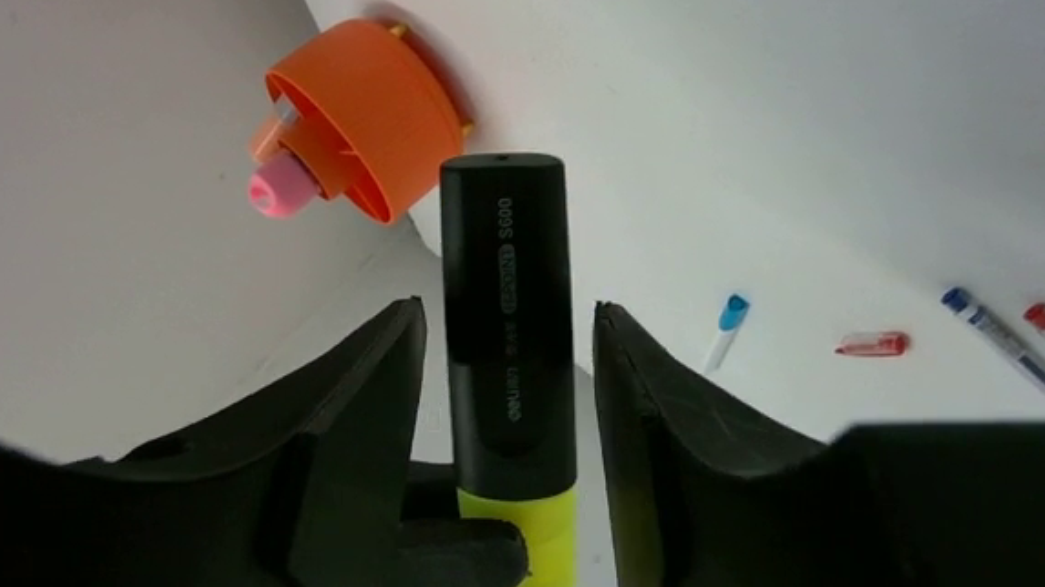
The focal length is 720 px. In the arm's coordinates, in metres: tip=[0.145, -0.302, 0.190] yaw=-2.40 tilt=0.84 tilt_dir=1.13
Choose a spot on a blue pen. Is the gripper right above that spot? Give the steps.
Blue pen: pixel (956, 299)
Spot straight below the gripper: (503, 317)
Offset right in the image ≈ 0.093 m
Offset up in the image ≈ -0.145 m (measured parallel to the ground, though from here the point appears above the landing spot)
Image right, in the arm's axes = (cos(yaw), sin(yaw)) = (cos(-2.40), sin(-2.40)) = (-0.737, -0.675)
Image up, in the arm's axes = (-sin(yaw), cos(yaw)) = (0.675, -0.737)
Move = offset right · image right + offset up · image up = 0.093 · (-0.737, -0.675) + (-0.145) · (0.675, -0.737) = (-0.166, 0.044) m
Target = tip + move = (0.145, -0.302) + (-0.166, 0.044) = (-0.021, -0.258) m
Distance to move = √((-0.166)² + 0.044²) = 0.172 m
Lined up (within 0.02 m)? 0.172 ≥ 0.02, so no
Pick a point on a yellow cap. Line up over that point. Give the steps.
Yellow cap: pixel (548, 520)
Spot straight below the gripper: (503, 317)
Offset right in the image ≈ 0.034 m
Offset up in the image ≈ -0.024 m
Image right, in the arm's axes = (cos(yaw), sin(yaw)) = (cos(-2.40), sin(-2.40)) = (-0.737, -0.675)
Image up, in the arm's axes = (-sin(yaw), cos(yaw)) = (0.675, -0.737)
Move = offset right · image right + offset up · image up = 0.034 · (-0.737, -0.675) + (-0.024) · (0.675, -0.737) = (-0.041, -0.005) m
Target = tip + move = (0.145, -0.302) + (-0.041, -0.005) = (0.104, -0.307) m
Distance to move = √((-0.041)² + (-0.005)²) = 0.041 m
Lined up to begin with (within 0.02 m)? 0.041 ≥ 0.02, so no
